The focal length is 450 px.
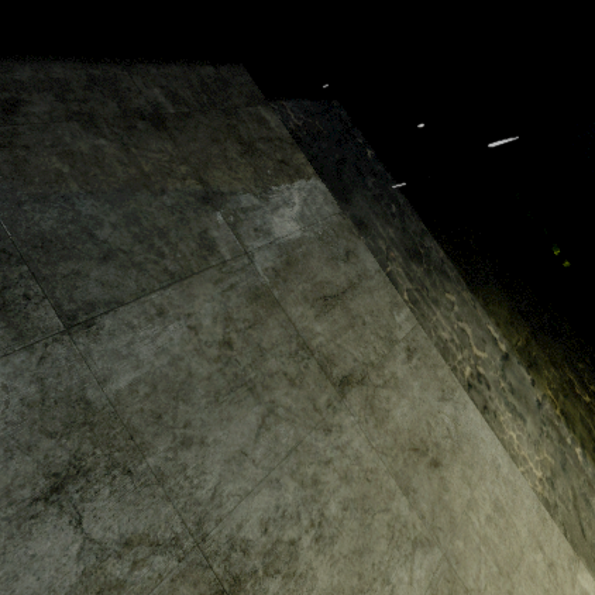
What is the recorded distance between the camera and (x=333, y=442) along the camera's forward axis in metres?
3.11

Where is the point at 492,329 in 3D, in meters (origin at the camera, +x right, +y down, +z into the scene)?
(2.71, 0.43, 6.04)

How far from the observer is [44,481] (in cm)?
224

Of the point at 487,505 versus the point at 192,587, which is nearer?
the point at 192,587

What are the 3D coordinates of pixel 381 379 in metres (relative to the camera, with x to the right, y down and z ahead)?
(0.67, 0.63, 3.58)

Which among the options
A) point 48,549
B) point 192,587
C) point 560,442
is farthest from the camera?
point 560,442

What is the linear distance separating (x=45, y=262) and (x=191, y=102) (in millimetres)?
1827

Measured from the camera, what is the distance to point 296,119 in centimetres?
538

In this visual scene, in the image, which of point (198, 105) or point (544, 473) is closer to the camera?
point (198, 105)

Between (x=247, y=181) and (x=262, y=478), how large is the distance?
85.3 inches

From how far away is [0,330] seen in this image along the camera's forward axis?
7.75 ft

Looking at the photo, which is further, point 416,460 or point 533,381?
point 533,381

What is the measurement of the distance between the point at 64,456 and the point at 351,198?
3.97 metres

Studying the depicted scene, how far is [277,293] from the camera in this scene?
3.35m

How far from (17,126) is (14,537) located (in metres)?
2.14

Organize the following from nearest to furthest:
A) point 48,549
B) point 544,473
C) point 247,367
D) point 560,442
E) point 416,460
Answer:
point 48,549, point 247,367, point 416,460, point 544,473, point 560,442

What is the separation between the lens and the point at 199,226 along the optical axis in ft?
10.6

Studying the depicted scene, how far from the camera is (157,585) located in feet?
7.58

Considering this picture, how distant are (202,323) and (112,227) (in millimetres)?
790

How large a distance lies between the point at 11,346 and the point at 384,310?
261cm

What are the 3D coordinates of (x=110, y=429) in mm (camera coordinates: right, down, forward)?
(-888, 619, 2449)

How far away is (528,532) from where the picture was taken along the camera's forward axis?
3.79 m

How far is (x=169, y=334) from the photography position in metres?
2.80
